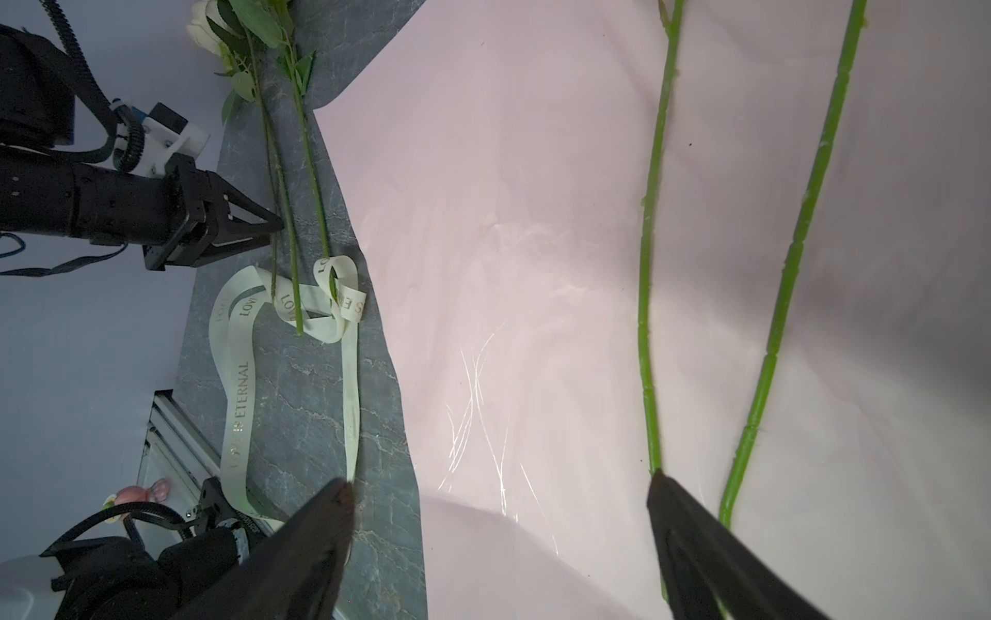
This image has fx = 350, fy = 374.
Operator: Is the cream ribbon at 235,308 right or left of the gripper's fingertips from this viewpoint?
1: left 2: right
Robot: 1
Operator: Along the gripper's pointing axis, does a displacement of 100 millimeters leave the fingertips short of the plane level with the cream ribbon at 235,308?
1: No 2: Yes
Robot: 2
